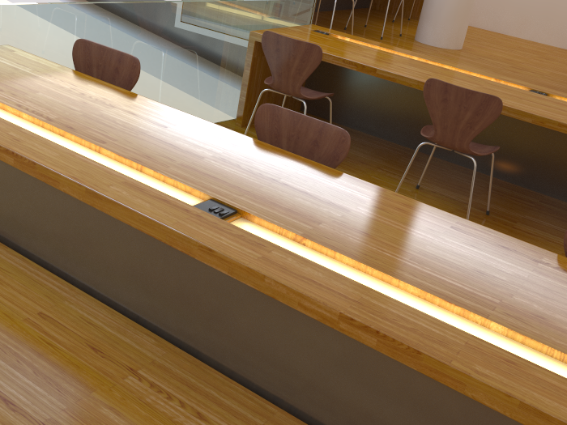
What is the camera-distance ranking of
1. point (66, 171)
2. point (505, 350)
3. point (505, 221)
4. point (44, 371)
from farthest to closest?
point (505, 221) > point (66, 171) > point (44, 371) > point (505, 350)

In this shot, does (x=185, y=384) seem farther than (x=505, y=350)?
Yes

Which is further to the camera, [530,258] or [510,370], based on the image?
[530,258]

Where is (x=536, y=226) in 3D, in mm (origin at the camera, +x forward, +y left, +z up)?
(3874, -1334, -71)

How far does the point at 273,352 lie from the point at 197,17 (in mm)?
2742

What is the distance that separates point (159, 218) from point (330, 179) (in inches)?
26.1

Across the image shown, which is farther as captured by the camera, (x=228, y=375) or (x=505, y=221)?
(x=505, y=221)

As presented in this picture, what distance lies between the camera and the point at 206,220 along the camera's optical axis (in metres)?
1.83

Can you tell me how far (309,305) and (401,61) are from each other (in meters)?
2.90

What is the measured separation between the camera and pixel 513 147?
172 inches

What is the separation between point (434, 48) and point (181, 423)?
5.21 m

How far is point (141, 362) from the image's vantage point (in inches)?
69.4

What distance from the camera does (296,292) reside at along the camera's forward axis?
160 centimetres

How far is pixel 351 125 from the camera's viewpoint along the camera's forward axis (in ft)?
16.1

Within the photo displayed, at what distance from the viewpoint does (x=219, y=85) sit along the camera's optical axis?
14.4 feet

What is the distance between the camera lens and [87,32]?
3418 millimetres

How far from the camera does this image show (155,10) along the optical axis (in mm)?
3718

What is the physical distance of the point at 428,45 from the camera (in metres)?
6.31

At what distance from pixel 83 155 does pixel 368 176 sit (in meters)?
2.27

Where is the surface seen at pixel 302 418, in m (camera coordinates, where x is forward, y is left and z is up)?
(1.70, -0.04, -0.48)

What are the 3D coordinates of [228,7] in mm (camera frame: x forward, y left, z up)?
(4166, 326, 1203)

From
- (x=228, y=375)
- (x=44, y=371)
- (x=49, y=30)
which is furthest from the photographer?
(x=49, y=30)

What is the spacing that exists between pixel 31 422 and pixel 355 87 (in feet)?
12.1
